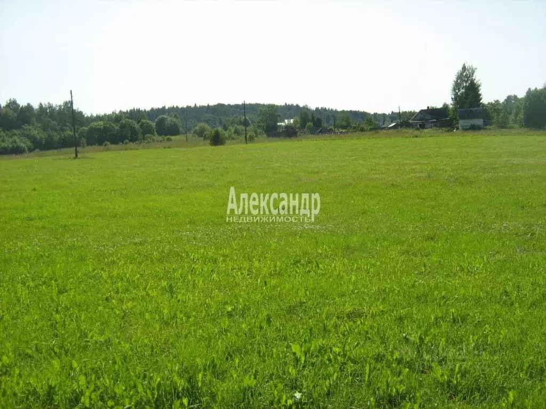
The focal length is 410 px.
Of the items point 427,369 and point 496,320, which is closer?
point 427,369

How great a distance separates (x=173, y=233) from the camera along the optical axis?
38.4 ft

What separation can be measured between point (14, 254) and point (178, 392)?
24.6ft

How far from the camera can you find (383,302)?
619 centimetres

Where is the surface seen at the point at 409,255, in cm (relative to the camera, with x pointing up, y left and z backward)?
(-110, -291, -866)

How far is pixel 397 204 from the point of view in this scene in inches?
606

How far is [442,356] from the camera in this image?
468 cm

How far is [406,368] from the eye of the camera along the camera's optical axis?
4.46 metres

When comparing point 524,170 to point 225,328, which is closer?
point 225,328

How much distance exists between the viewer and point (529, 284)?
22.1 ft

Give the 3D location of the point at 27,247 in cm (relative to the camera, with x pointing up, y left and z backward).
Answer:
(-108, 619, -1025)

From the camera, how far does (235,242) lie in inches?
401

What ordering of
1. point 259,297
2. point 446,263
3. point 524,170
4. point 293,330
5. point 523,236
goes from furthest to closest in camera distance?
point 524,170 > point 523,236 > point 446,263 > point 259,297 > point 293,330

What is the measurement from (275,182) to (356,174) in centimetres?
566

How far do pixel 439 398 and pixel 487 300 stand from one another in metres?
2.71

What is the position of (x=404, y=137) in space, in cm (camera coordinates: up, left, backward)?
(1073, -2117, -6519)

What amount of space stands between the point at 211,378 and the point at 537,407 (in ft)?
10.5

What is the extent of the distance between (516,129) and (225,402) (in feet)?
242

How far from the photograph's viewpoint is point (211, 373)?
4473mm

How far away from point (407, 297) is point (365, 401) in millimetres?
2631

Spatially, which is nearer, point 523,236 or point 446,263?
point 446,263

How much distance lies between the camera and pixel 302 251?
914cm

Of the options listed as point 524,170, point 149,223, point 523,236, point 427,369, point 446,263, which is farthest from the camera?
point 524,170
